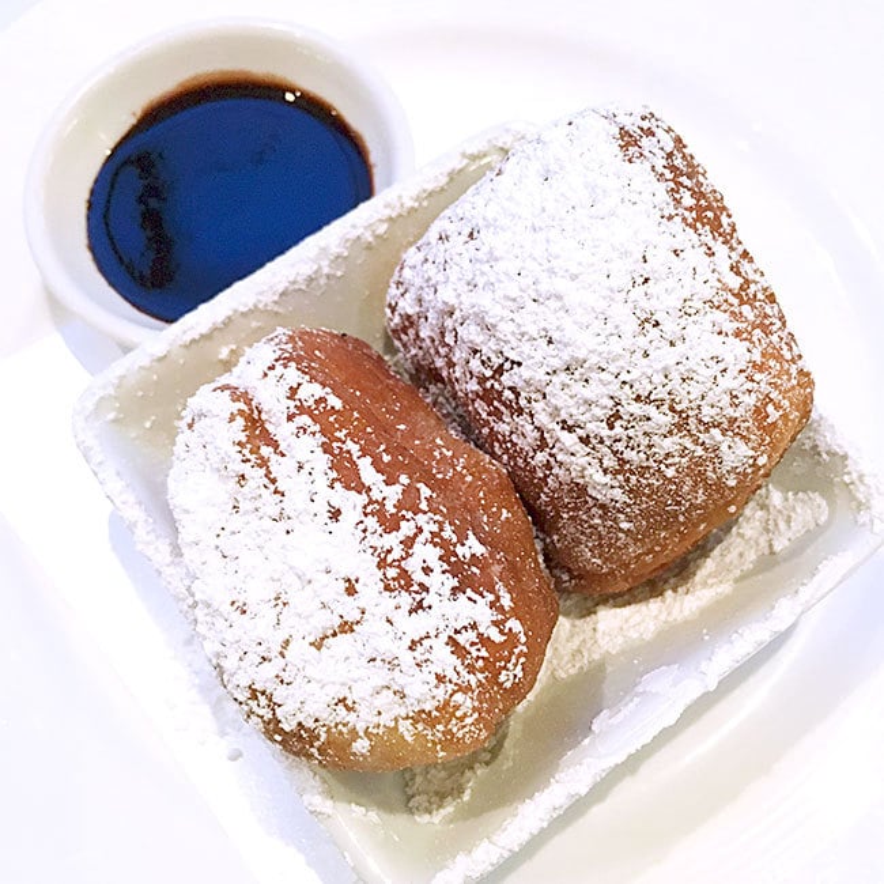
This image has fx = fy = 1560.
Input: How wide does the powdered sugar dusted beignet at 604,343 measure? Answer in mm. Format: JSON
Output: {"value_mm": 67}
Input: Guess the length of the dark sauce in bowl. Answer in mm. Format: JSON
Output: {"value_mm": 56}
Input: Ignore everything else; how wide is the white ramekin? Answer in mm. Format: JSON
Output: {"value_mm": 70}
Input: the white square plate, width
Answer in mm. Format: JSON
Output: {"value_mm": 110}
